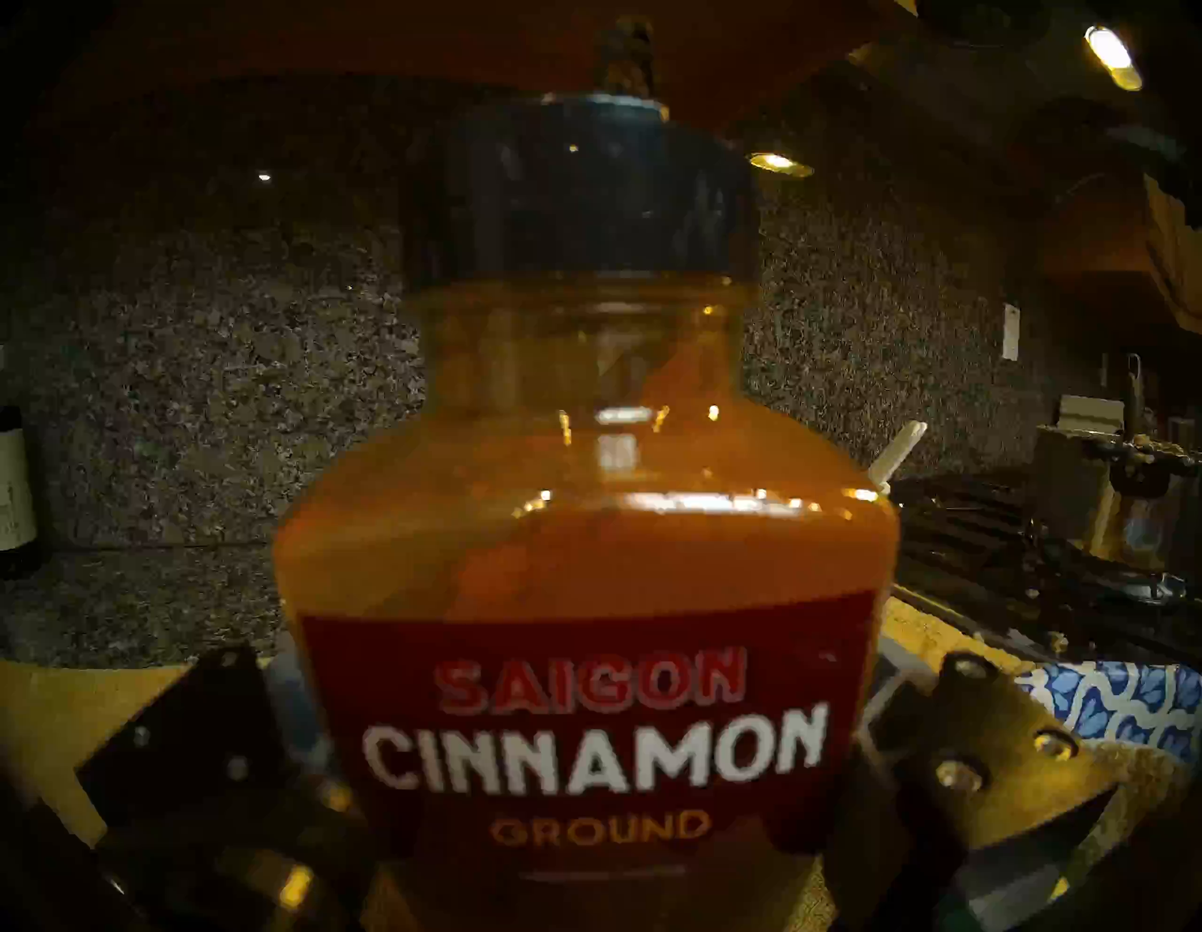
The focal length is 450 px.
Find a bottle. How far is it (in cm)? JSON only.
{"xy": [582, 603], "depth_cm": 4.9}
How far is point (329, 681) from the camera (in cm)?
5.3
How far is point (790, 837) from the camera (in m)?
0.062
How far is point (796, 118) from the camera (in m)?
0.530
